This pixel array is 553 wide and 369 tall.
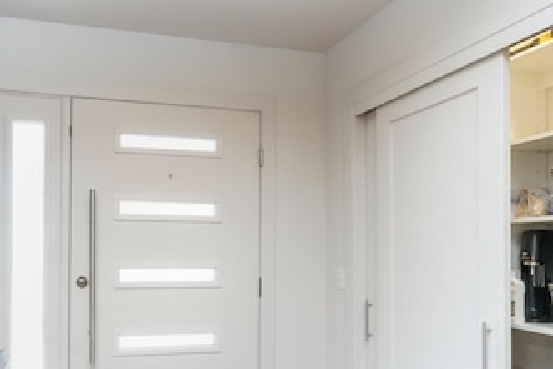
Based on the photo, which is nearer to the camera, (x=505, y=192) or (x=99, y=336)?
(x=505, y=192)

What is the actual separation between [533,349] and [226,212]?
179cm

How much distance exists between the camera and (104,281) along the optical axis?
2784 millimetres

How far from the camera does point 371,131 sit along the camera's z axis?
299 cm

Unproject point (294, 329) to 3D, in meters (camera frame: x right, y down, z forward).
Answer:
(0.11, 0.91, 3.15)

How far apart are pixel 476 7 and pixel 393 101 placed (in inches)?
24.9

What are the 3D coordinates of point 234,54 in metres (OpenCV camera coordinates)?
(-0.27, -0.79, 3.23)

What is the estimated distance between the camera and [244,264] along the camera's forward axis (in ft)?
10.2

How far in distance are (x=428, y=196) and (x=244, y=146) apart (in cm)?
118

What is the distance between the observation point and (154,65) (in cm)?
304

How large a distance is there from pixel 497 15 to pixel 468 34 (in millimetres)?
147

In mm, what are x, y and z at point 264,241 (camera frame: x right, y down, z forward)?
(-80, 354, 3143)

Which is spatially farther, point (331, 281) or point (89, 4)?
point (331, 281)

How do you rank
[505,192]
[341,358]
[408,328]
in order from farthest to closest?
[341,358] > [408,328] > [505,192]

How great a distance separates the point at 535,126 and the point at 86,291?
2561 mm

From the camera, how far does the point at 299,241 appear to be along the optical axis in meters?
3.23

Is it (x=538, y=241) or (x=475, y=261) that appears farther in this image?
(x=538, y=241)

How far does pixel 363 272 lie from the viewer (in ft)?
9.46

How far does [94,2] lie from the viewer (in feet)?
8.65

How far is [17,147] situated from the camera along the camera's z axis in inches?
107

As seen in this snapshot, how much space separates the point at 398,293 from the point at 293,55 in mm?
1629

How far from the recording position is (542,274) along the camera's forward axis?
2.49m

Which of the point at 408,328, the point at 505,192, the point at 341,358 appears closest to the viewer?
the point at 505,192
